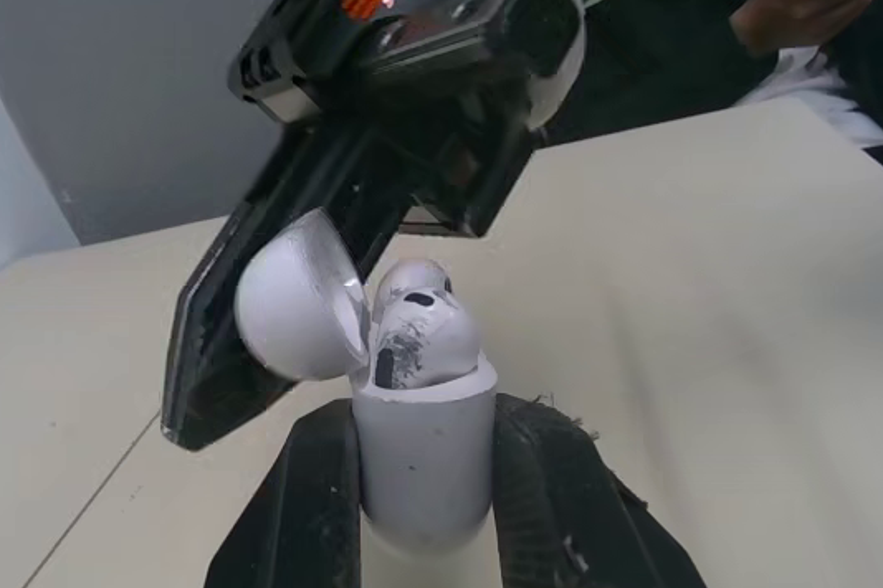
Operator: What's the grasp width for the earbud located at (429, 344)? Reply in plain English.
Robot: I'd say 0.013 meters.
Operator: Compute the depth of the earbud located at (429, 344) in camera coordinates. Reply in plain English.
Robot: Maybe 0.084 meters.
